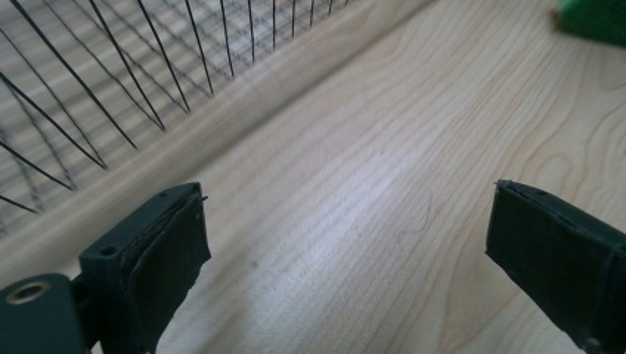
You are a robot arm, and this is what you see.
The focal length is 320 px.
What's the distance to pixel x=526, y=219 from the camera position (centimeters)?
7.8

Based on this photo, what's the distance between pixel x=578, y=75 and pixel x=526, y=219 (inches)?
5.0

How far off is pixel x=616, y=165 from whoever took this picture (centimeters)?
13.3

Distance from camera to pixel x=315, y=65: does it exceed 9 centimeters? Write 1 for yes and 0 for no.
1

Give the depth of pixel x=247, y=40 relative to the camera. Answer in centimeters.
17.0

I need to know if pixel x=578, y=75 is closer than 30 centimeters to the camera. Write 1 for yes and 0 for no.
1

